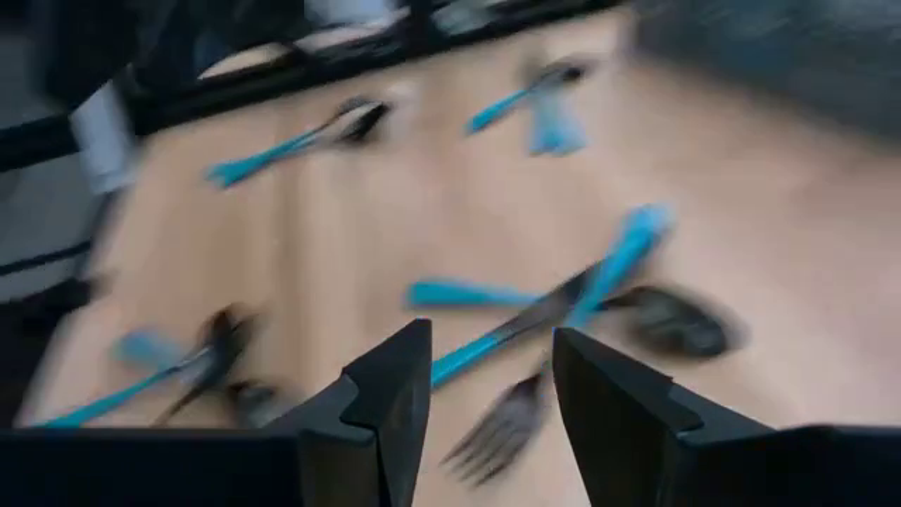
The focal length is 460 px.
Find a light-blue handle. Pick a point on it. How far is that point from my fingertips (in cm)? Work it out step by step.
Where the fingertips would meet: at (497, 332), depth ~ 10.9 cm
Light-blue handle: at (227, 173), depth ~ 44.0 cm
Ahead = object depth - fingertip depth = 44.0 - 10.9 = 33.1 cm
Right of the fingertips ~ -22.9 cm
Down from the fingertips ~ -9.7 cm
Total distance = sqrt(ahead**2 + right**2 + down**2) = sqrt(33.1**2 + (-22.9)**2 + (-9.7)**2) = 41.4 cm
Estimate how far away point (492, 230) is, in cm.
34.1
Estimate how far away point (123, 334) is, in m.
0.323
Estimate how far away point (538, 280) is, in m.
0.302
